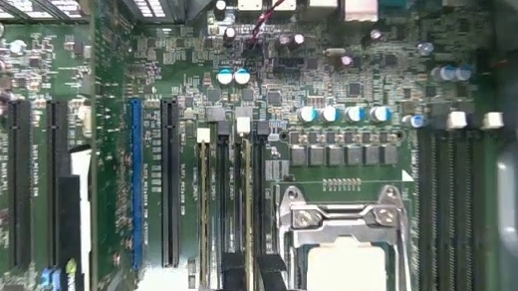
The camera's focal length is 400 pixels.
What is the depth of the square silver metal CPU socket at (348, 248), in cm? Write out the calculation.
Actual size ≈ 7.2 cm
Edge pixels: (279, 249), (408, 248)
Size in pixels = √((408 - 279)² + (249 - 248)²) = 129 px
Depth = focal length · actual size / size in pixels = 400 · 7.2 / 129 = 22.3 cm
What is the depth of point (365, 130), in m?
0.223
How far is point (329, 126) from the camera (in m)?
0.222
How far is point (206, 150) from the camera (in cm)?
21.6
